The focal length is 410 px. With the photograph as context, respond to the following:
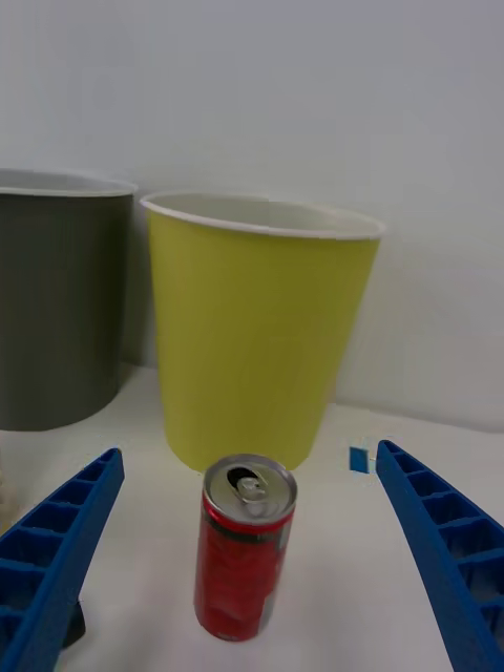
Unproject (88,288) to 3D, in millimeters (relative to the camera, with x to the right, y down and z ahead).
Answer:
(-144, -43, 366)

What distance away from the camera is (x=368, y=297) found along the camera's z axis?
45.8 cm

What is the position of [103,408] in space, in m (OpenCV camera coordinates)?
(-0.161, 0.079, 0.449)

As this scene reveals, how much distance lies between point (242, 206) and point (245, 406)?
210 mm

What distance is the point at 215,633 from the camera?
245mm

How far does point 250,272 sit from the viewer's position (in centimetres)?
28.0

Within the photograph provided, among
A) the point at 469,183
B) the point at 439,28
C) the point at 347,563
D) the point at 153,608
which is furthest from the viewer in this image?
the point at 469,183

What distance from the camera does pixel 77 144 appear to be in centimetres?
44.2

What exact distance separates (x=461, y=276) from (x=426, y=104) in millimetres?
172

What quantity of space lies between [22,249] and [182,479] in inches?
9.13

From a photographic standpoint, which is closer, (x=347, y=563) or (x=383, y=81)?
(x=347, y=563)

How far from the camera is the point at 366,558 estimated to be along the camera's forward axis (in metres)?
0.31

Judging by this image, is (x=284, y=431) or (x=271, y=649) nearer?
(x=271, y=649)

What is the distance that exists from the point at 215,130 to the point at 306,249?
21.8 cm

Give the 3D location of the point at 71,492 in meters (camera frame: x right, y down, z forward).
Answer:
(-0.054, 0.048, 0.125)

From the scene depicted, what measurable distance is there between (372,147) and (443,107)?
6.9cm

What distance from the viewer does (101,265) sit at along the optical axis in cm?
36.8

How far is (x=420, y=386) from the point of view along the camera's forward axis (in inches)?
19.41

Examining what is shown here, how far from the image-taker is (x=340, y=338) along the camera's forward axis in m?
0.35

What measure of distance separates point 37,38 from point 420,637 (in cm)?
61.5

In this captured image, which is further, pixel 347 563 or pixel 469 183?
pixel 469 183

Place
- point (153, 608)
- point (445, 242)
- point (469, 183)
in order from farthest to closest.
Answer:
point (445, 242) > point (469, 183) > point (153, 608)

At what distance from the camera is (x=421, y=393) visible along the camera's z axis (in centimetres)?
49.6
